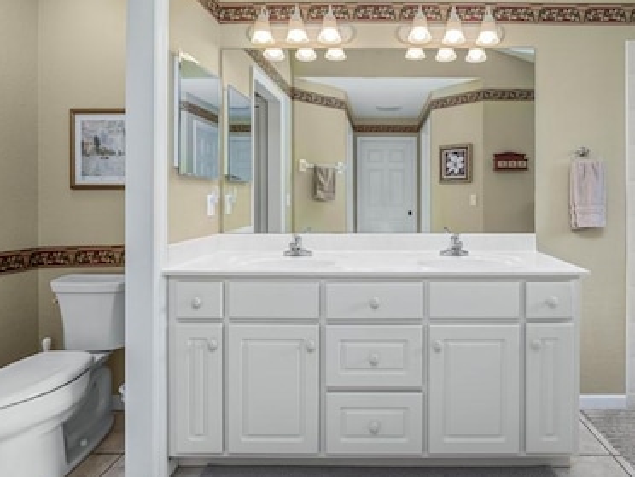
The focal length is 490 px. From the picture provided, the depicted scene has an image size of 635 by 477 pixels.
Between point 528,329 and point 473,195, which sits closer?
point 528,329

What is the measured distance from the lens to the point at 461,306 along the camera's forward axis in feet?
6.49

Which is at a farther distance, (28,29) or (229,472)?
(28,29)

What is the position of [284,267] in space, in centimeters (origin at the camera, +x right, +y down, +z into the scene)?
(-13, 12, 218)

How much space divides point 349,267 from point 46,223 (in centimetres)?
172

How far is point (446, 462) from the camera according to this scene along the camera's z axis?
210 cm

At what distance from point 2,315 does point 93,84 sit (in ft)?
4.07

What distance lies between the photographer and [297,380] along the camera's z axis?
2087mm

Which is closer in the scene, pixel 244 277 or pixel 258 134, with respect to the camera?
pixel 244 277

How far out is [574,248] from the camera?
255 cm

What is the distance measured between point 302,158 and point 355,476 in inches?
61.2

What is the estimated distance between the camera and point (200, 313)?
7.01 ft

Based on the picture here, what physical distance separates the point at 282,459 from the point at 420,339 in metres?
0.75

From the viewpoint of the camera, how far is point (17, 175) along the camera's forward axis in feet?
9.04

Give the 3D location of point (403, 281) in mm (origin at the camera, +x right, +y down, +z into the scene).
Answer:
(364, 172, 2017)

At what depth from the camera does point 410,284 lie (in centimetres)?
201

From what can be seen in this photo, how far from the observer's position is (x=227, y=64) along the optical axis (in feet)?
8.83

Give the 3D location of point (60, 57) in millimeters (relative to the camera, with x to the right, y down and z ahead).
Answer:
(-1338, -971, 2766)

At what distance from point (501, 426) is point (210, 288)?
131 centimetres

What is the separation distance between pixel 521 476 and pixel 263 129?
2.07m

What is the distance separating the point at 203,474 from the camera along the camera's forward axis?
222 centimetres
